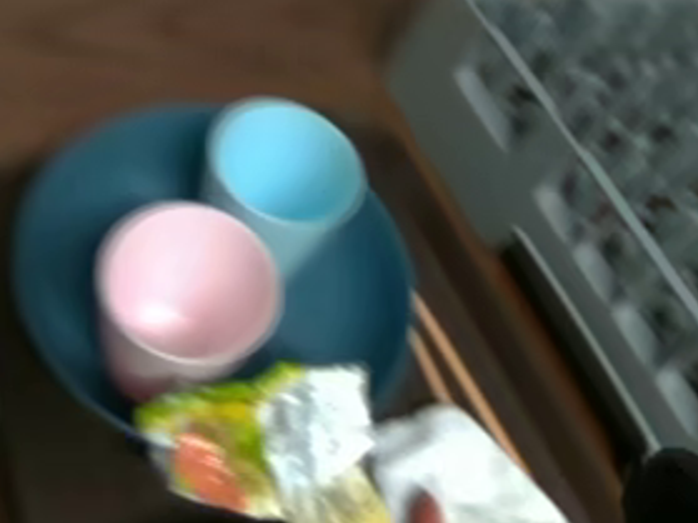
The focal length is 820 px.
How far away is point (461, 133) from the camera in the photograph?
1.724 ft

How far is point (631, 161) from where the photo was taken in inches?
23.75

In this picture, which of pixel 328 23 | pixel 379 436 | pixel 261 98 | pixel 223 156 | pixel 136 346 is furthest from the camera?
pixel 328 23

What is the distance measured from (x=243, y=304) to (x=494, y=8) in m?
0.317

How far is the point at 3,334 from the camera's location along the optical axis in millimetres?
387

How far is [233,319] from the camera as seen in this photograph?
0.355 metres

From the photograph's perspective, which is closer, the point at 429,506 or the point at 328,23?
the point at 429,506

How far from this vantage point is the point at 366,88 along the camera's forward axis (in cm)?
57.0

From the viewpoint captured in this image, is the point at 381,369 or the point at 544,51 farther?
the point at 544,51

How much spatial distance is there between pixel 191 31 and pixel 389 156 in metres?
0.160

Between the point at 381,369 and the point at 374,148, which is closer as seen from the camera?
the point at 381,369

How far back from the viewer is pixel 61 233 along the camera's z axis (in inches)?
15.84

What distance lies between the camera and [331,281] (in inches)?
17.75

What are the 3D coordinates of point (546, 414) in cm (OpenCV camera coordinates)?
(10.9, 8.5, 47.9)

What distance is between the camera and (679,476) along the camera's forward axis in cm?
9.4

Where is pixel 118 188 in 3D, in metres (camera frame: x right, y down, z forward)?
(-0.128, -0.040, 0.438)

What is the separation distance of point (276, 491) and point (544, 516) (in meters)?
0.152

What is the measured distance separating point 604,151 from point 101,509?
0.427 metres

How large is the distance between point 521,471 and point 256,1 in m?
0.362

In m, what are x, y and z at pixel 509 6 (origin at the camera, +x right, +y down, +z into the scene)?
(0.110, -0.178, 0.570)

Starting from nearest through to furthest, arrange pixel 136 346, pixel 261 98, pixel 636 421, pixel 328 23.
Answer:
1. pixel 136 346
2. pixel 636 421
3. pixel 261 98
4. pixel 328 23

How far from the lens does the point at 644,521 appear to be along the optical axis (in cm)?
10.2

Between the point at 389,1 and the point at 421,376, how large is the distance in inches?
12.45
